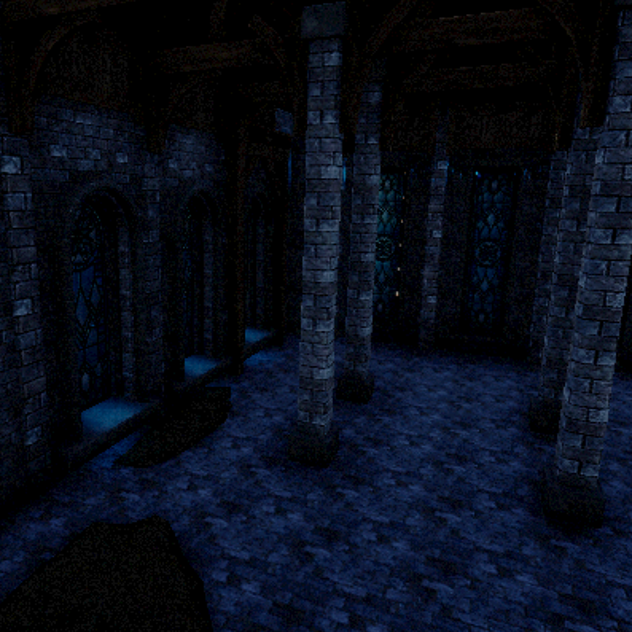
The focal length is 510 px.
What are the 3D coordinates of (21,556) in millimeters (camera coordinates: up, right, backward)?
(-3047, -3754, -6256)

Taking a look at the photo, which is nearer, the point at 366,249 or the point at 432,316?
the point at 366,249

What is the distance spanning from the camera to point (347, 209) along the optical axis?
16034 millimetres

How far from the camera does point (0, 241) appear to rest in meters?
6.42

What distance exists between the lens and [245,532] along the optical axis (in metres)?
7.04

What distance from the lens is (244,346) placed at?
13.5m

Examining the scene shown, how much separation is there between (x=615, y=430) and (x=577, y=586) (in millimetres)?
5389

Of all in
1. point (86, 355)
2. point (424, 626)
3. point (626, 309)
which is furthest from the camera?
point (626, 309)

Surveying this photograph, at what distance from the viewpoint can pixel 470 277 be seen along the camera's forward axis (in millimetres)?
15602

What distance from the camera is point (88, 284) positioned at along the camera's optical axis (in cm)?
860

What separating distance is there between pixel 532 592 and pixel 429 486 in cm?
230

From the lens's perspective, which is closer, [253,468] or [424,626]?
[424,626]

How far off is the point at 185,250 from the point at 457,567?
26.9 ft

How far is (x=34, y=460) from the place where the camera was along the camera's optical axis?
731 centimetres

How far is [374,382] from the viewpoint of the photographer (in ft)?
42.7

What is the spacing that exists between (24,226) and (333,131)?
468cm

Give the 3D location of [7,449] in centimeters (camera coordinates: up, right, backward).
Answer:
(-189, -438, -690)

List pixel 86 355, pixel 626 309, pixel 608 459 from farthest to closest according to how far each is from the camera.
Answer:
pixel 626 309
pixel 608 459
pixel 86 355

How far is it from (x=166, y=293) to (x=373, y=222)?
15.1 feet

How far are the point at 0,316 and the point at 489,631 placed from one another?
7021 millimetres

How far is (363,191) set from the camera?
35.3 ft

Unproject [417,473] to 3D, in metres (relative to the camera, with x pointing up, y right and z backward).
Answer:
(-2.63, 1.67, -8.86)

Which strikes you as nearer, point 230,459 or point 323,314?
point 323,314
